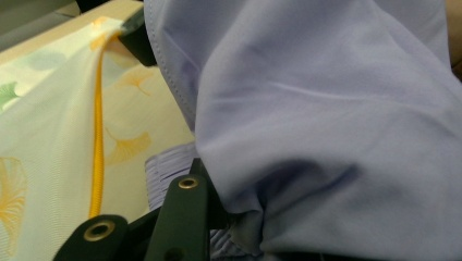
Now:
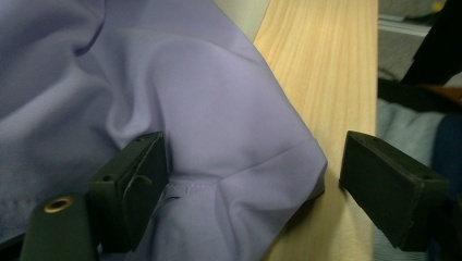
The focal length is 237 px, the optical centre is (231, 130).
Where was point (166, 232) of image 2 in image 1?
out of view
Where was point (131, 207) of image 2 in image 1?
on the gripper
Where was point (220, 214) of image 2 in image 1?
out of view
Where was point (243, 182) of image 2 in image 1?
out of view
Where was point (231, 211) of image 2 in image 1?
out of view
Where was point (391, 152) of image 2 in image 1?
on the gripper
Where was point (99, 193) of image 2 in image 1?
on the gripper
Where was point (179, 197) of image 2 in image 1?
out of view
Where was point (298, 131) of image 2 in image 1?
out of view
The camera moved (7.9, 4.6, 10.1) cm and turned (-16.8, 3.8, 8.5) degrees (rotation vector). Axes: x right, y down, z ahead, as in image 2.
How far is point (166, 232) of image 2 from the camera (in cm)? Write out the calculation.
Match in image 1: out of view, so can't triangulate
Estimated depth ≈ 9.0 cm
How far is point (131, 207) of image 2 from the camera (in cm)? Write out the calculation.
Match in image 1: it moves with the camera, so can't triangulate
Estimated depth ≈ 6.9 cm
